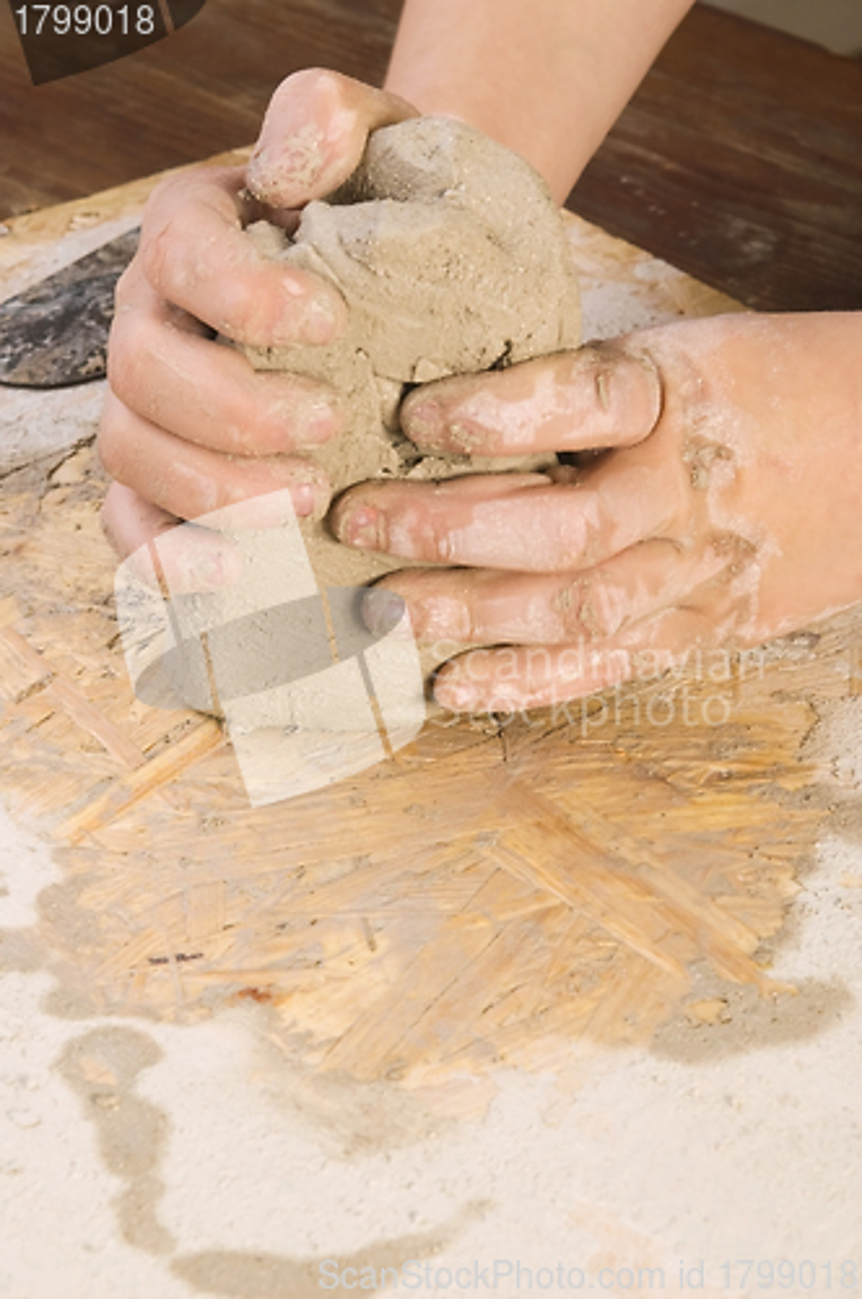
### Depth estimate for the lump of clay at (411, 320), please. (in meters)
0.453 meters

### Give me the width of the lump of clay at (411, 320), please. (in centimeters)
9.2 centimeters

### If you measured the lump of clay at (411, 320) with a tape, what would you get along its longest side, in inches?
6.3 inches

